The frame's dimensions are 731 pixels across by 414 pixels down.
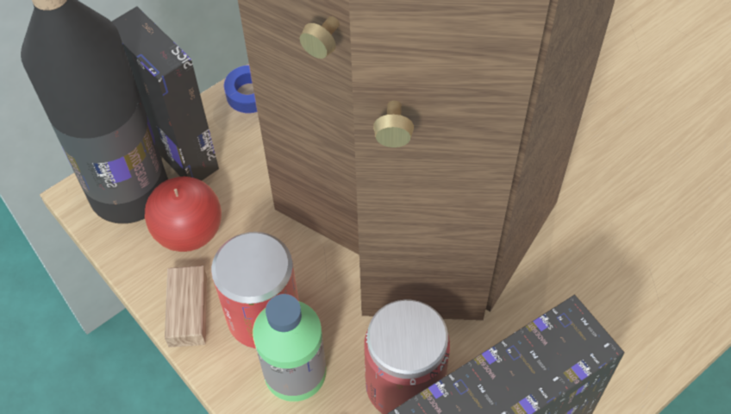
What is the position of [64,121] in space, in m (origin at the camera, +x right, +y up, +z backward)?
(-0.275, 0.078, -0.887)

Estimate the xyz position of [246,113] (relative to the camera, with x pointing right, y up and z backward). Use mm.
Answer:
(-137, 107, -1113)

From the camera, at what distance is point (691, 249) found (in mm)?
1011

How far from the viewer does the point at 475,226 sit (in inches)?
32.08

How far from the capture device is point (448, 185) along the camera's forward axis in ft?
2.51

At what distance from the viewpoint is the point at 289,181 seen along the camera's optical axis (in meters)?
0.97

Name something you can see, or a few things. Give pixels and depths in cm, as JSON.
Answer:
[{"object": "can", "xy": [251, 279], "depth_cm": 87.5}, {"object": "block", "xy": [185, 306], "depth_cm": 95.7}]

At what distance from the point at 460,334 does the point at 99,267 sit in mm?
379

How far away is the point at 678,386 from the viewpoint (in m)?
0.93

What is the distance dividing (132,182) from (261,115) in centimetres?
17.5

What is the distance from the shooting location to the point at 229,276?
0.88m

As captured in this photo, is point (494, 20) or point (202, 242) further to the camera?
point (202, 242)

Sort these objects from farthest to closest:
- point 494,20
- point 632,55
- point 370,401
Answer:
point 632,55
point 370,401
point 494,20

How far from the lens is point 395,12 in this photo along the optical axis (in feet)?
1.97

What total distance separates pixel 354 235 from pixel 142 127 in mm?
235

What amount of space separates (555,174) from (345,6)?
0.33 meters

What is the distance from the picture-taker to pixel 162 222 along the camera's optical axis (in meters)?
0.97

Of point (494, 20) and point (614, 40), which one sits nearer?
point (494, 20)
